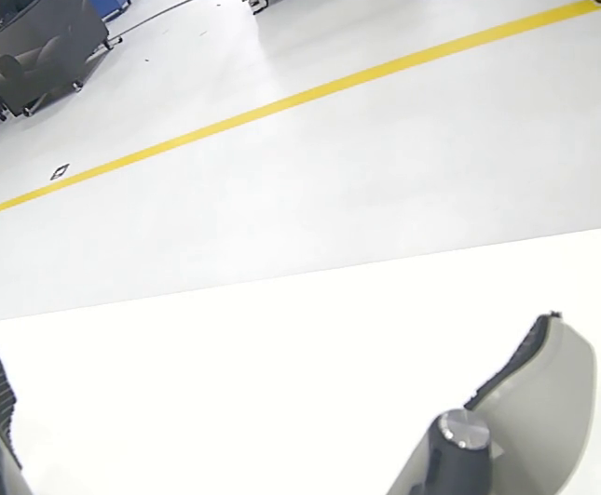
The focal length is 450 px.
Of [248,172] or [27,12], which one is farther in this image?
[27,12]

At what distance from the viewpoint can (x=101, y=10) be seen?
11.797 feet

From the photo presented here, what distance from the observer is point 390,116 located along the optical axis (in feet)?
5.17

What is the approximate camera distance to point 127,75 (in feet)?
9.32

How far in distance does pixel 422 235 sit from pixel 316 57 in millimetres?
1218

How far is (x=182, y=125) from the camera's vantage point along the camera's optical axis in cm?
208.9

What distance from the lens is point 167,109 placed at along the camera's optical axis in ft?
7.45

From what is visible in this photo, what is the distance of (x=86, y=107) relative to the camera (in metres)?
2.77

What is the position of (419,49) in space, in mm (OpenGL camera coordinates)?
(442, 746, -1786)

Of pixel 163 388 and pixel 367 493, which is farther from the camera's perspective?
pixel 163 388

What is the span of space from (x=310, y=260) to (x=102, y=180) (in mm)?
1276

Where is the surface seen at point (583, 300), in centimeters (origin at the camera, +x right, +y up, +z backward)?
(18.1, -3.3, -30.0)

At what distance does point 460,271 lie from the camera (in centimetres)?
34.7

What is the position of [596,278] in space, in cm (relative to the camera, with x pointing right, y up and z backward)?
(19.2, -2.0, -30.6)

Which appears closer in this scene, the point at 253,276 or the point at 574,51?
the point at 253,276

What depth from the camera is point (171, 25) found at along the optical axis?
10.354ft

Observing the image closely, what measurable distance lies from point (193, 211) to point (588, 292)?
1.43m

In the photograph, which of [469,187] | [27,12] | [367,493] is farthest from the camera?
[27,12]

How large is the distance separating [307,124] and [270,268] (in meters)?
0.70

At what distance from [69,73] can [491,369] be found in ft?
10.98

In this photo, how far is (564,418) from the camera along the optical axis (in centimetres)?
7.9

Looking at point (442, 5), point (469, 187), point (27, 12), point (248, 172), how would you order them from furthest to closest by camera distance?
1. point (27, 12)
2. point (442, 5)
3. point (248, 172)
4. point (469, 187)

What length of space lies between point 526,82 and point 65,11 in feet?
9.16
